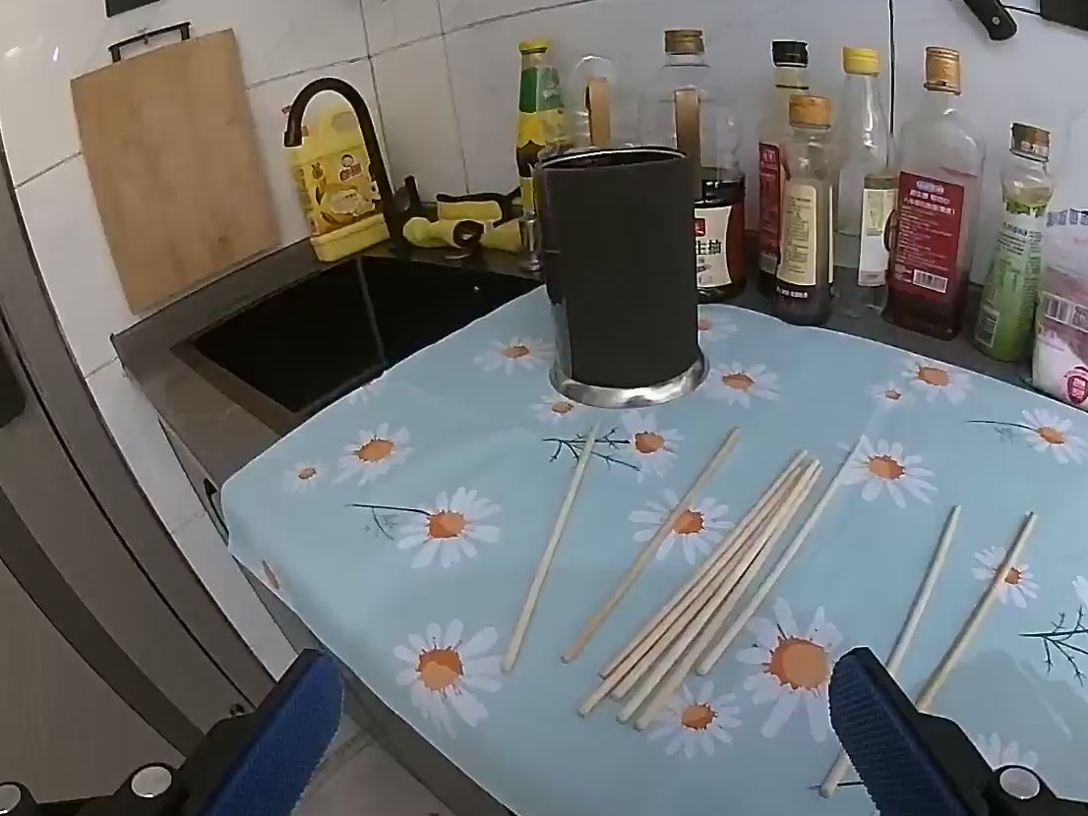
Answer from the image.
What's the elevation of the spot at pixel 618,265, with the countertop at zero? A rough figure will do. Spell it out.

Ten centimetres.

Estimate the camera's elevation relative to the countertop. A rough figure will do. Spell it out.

Twenty-two centimetres.

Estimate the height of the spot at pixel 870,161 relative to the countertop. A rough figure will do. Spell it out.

Fifteen centimetres.

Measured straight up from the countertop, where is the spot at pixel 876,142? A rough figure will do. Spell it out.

Sixteen centimetres.

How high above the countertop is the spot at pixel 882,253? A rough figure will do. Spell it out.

Six centimetres.

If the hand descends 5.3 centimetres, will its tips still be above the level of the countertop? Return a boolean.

True.

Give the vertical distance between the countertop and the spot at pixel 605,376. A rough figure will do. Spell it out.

Two centimetres.

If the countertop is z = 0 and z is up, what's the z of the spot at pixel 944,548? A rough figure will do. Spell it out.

Zero centimetres.

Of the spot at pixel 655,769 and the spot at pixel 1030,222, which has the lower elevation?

The spot at pixel 655,769.

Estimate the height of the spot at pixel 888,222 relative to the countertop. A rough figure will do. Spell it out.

Nine centimetres.

